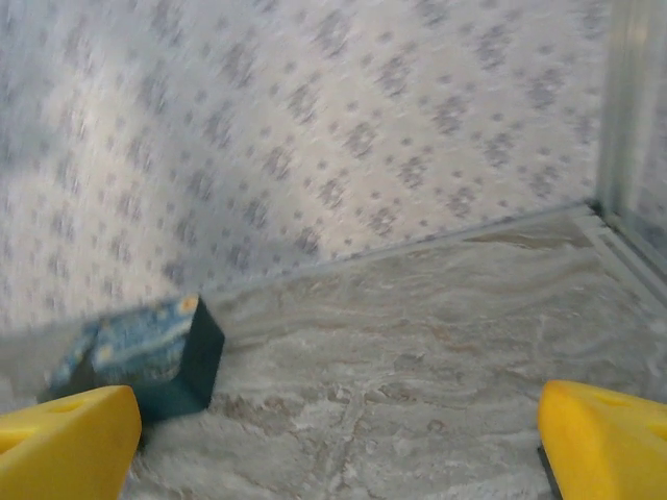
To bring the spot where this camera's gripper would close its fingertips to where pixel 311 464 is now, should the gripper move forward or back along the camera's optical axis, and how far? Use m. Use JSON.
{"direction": "forward", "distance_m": 0.284}

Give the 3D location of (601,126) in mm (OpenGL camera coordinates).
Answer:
(342, 159, -516)

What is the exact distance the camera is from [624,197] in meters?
0.543

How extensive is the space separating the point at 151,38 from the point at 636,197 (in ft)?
2.087

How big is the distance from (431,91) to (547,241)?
0.788ft

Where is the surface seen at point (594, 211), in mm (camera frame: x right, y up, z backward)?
(364, 54, -566)

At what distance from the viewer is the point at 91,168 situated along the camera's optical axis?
1.820ft

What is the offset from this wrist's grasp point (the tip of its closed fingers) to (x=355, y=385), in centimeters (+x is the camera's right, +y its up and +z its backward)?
(2.1, -10.9, -33.9)

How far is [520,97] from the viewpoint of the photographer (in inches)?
19.70

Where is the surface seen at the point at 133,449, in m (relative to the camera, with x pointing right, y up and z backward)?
(-0.047, -0.046, -0.094)

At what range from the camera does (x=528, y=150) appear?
0.540m

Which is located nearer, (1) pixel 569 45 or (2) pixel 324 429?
(2) pixel 324 429

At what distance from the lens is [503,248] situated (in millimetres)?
532

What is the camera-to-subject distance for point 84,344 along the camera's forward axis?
19.84 inches

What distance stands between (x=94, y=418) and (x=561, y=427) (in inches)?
3.76

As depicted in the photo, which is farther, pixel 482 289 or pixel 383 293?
pixel 383 293

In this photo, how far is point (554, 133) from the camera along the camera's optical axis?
0.527 m

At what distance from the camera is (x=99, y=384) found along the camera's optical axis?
43.8 cm

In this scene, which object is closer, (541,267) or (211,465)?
(211,465)

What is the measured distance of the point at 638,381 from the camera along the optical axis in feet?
1.147

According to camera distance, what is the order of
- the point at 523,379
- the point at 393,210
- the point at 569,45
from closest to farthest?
the point at 523,379 < the point at 569,45 < the point at 393,210

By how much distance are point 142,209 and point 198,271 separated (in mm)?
129

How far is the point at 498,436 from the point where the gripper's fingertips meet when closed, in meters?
0.317

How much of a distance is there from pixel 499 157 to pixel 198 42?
40.4 cm

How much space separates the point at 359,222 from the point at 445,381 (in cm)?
27.2

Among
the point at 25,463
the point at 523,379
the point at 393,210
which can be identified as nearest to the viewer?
the point at 25,463

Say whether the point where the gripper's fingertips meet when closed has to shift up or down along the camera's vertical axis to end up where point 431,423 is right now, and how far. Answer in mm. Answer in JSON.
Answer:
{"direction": "down", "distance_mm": 125}
